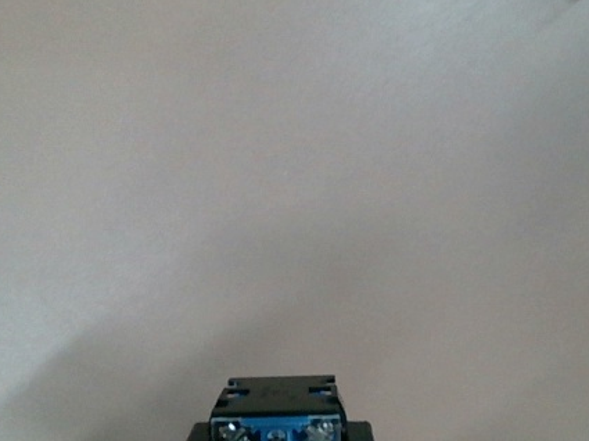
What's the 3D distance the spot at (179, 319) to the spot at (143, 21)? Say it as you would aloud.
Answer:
two hundred twenty-six millimetres
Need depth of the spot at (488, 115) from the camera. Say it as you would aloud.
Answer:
three hundred eighty-seven millimetres
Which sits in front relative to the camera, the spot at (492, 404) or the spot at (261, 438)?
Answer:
the spot at (261, 438)
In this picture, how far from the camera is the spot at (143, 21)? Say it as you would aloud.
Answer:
three hundred ninety-nine millimetres
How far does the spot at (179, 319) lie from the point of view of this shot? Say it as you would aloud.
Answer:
four hundred thirty-four millimetres
